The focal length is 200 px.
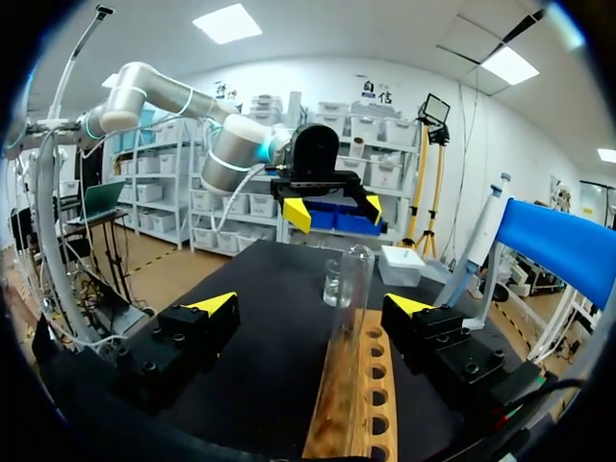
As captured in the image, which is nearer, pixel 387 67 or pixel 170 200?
pixel 387 67

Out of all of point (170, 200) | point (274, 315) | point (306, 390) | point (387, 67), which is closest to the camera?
point (306, 390)

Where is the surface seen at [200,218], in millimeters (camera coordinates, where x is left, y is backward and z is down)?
(1452, -2364, -105)

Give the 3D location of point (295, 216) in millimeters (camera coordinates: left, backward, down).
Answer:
(18, -220, -11)

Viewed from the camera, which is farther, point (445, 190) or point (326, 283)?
point (445, 190)

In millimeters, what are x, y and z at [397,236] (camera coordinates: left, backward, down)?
(-814, -1833, 98)

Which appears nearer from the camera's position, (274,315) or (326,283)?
(274,315)

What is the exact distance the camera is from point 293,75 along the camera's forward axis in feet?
6.676

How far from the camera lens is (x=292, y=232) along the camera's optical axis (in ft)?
7.001

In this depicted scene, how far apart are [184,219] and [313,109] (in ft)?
7.188

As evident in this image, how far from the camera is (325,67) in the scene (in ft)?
6.397

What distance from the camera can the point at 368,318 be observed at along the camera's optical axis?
0.232 m

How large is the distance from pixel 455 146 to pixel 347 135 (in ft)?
4.660

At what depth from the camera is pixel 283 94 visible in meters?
2.116

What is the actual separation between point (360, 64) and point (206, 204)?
2483mm

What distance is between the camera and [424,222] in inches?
84.32

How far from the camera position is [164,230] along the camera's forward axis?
7.604 feet

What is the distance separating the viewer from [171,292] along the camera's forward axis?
1.386m

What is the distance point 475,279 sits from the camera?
5.341 ft

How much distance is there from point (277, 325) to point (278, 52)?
2.895 m

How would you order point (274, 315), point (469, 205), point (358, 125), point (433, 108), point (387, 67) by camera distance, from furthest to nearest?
point (469, 205) → point (387, 67) → point (358, 125) → point (433, 108) → point (274, 315)

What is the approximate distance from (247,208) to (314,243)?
806 mm

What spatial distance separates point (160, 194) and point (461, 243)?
4408mm
